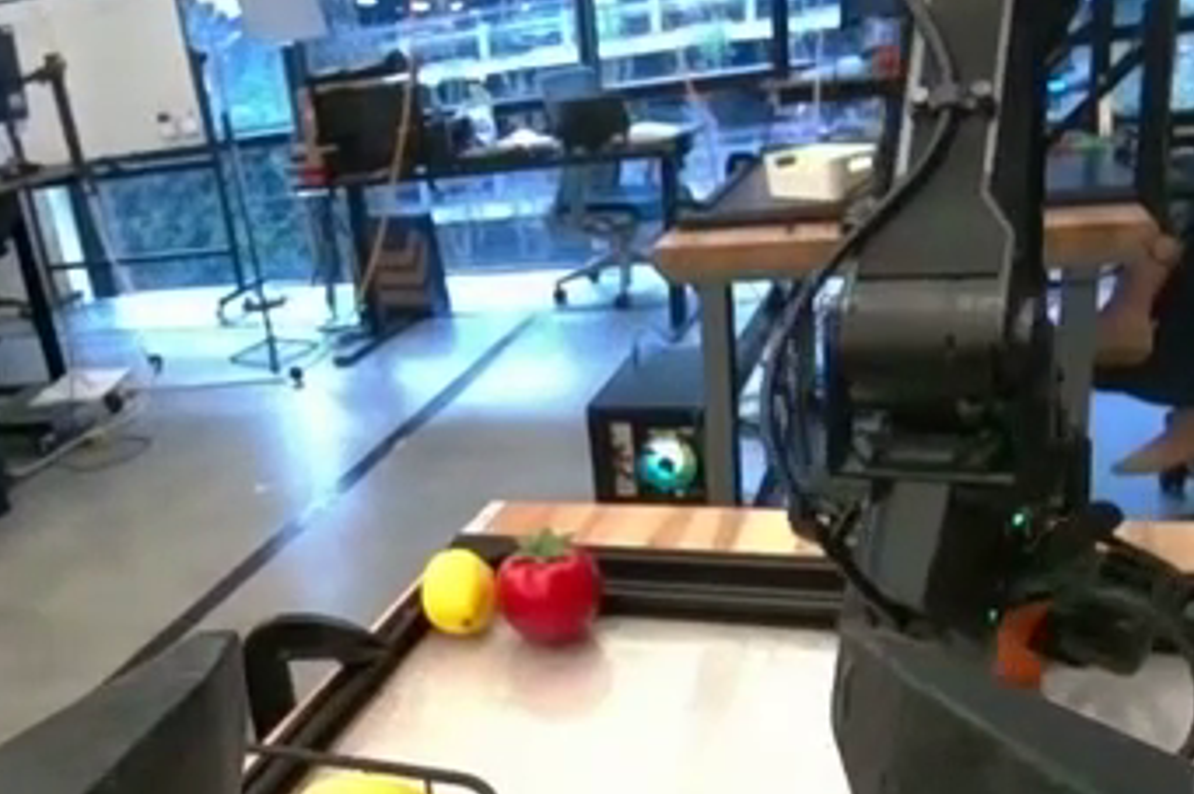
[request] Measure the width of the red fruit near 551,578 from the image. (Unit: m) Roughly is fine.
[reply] 0.07 m
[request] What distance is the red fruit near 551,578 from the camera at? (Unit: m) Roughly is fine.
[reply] 0.74 m
